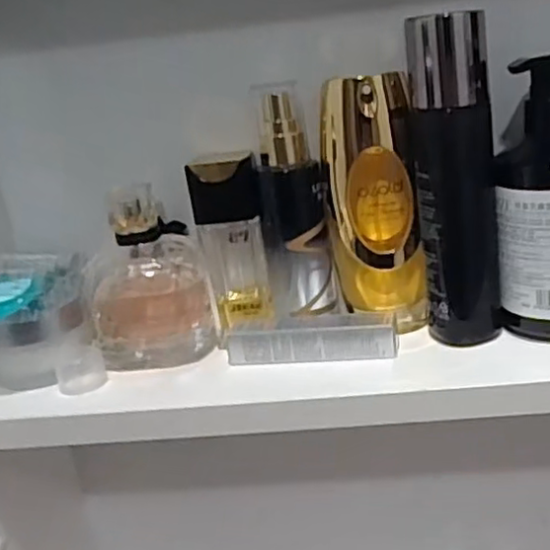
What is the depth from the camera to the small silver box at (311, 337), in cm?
37.7
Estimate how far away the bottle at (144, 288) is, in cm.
38.8
